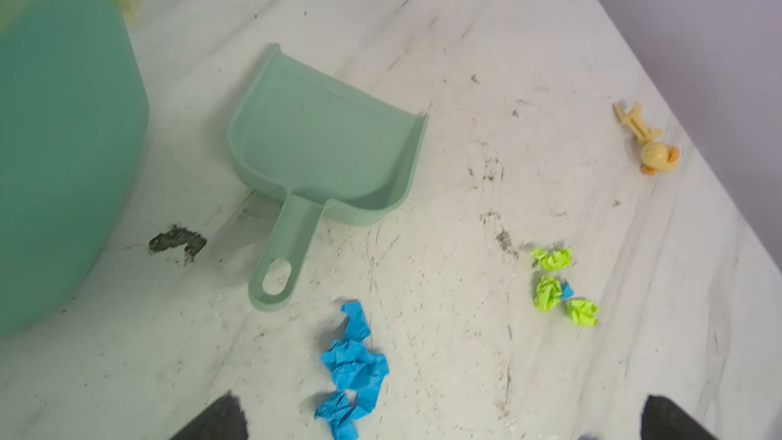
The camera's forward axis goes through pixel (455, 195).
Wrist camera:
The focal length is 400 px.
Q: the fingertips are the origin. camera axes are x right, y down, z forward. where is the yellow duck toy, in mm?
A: (239, -92, 362)
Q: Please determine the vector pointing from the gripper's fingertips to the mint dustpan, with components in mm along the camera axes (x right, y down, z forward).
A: (-106, -93, 243)
